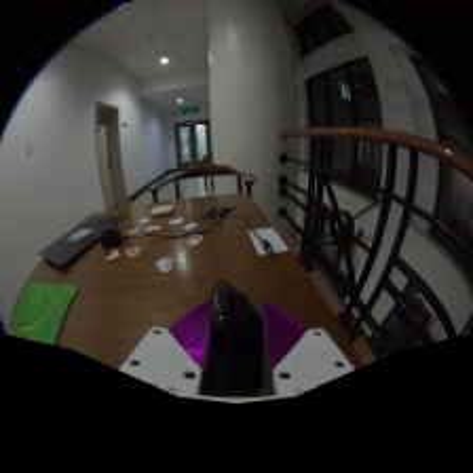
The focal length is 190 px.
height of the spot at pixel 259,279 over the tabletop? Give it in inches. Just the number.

0.0

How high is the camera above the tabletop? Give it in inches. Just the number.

7.3

